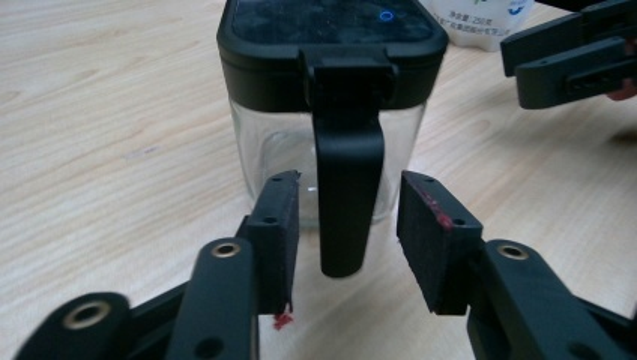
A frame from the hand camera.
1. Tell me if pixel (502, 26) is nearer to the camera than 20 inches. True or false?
true
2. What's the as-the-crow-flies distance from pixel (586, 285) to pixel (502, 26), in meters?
~0.224 meters
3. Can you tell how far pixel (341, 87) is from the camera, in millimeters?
~74 millimeters
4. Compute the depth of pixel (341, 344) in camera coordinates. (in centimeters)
~12.0 centimeters
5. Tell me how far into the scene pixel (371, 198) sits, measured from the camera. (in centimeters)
~8.0 centimeters
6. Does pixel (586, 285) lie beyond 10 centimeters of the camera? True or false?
true
